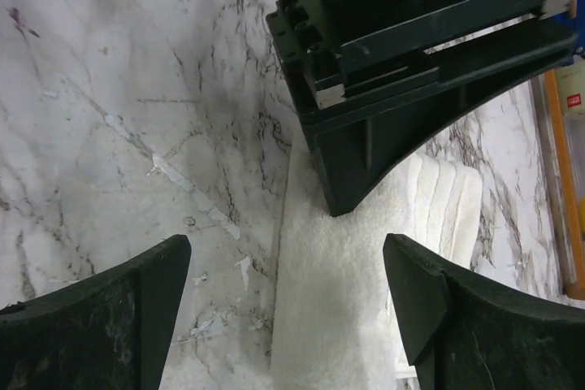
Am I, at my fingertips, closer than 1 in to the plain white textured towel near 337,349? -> no
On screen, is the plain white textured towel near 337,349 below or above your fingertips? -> below
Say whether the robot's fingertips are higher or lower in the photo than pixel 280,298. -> higher
